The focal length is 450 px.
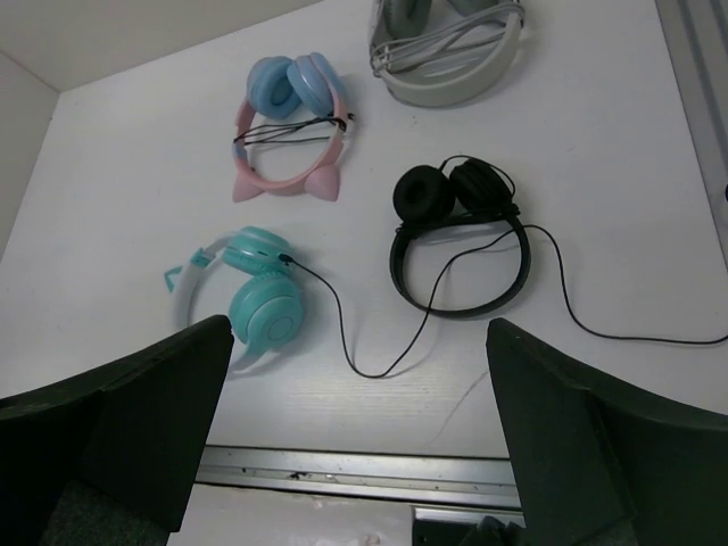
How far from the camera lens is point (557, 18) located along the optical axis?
0.556m

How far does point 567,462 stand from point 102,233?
822 mm

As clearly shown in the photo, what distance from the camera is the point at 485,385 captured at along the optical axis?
44.1 cm

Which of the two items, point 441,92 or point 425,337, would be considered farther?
point 441,92

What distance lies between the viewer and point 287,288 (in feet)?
1.650

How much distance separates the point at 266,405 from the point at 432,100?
42.3 cm

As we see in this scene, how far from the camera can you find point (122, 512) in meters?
0.086

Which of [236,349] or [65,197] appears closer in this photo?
[236,349]

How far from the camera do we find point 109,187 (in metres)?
0.777

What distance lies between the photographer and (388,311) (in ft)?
1.657

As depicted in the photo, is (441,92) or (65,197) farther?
(65,197)

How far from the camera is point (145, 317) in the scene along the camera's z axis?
64.0 centimetres

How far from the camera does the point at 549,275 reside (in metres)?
0.453

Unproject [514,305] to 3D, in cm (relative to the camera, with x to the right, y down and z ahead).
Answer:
(14.4, 3.6, 45.6)

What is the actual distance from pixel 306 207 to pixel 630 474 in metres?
0.560

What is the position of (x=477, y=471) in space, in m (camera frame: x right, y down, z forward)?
(0.097, 0.190, 0.418)

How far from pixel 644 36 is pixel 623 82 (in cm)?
6.5

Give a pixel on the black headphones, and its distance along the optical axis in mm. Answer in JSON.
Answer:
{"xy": [423, 196], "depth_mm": 492}
